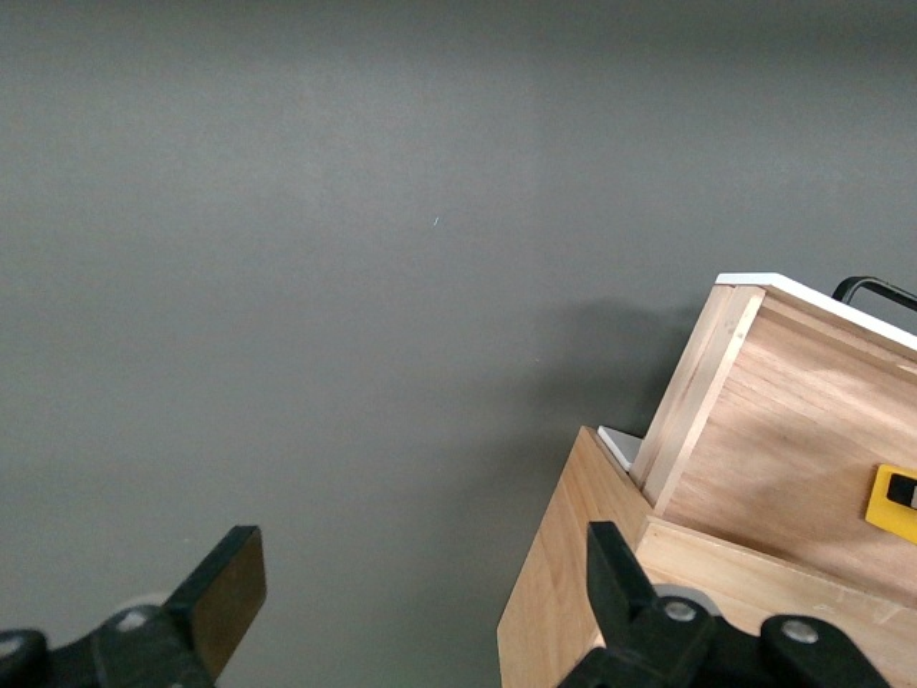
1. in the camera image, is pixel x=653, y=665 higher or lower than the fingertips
lower
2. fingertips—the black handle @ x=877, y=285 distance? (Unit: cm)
42.4 cm
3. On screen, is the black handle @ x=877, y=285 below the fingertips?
no
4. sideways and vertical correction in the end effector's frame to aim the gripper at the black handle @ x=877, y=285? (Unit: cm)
right by 32.3 cm and up by 8.8 cm
